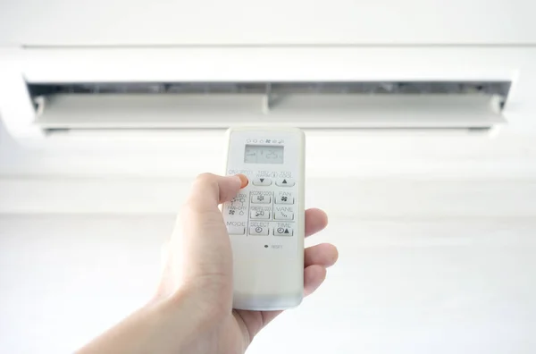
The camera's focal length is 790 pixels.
the white remote control aperture needed	70 mm
max dimension of the remote control lcd screen	35 mm
approx. length of the white remote control	157 mm
